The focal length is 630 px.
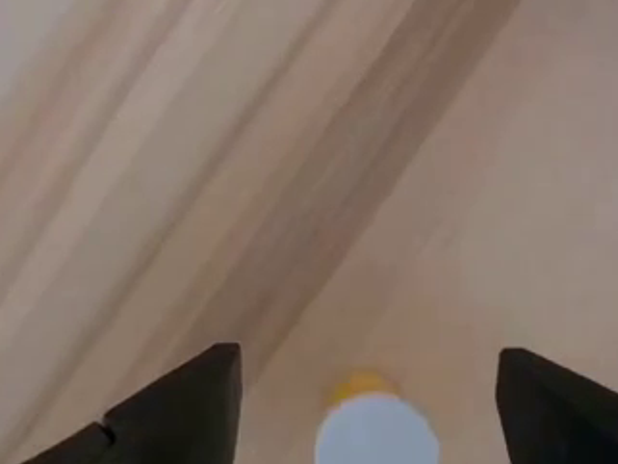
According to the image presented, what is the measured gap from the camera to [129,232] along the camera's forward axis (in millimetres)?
195

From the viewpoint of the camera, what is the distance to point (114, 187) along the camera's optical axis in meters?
0.197

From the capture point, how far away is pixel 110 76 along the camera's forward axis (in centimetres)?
20.0

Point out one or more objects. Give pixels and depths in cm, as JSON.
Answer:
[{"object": "lone bottle", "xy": [376, 449], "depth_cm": 12.8}]

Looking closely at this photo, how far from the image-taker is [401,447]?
0.128m

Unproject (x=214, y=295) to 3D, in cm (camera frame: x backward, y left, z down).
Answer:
(-19.2, 2.9, 2.0)

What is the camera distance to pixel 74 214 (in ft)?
0.644

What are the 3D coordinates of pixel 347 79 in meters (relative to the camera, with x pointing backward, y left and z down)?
(-0.197, -0.012, -0.047)

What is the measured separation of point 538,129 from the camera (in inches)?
7.64

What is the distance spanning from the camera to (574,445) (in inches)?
3.07

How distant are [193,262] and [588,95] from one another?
0.437 feet

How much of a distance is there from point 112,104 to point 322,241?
0.257 ft

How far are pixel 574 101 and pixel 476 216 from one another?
0.048 meters

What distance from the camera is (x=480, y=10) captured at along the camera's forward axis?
198mm

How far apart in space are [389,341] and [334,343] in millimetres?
17
